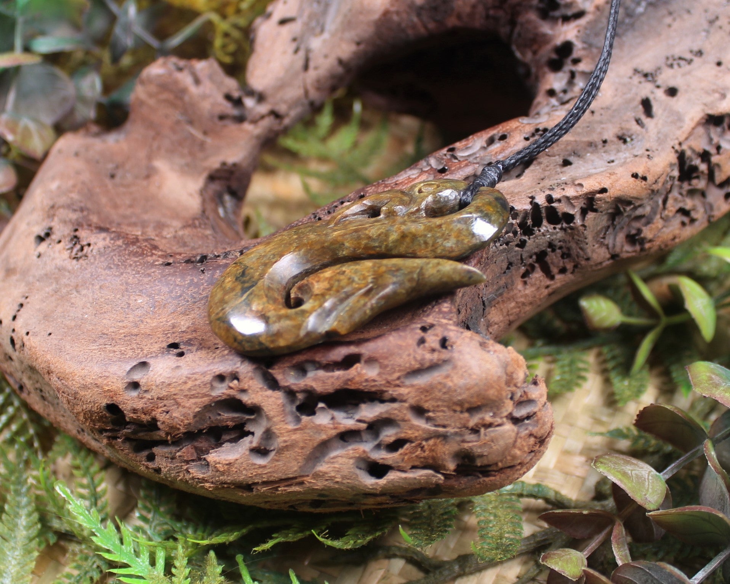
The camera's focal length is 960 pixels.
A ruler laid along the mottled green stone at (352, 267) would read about 5.5 cm.
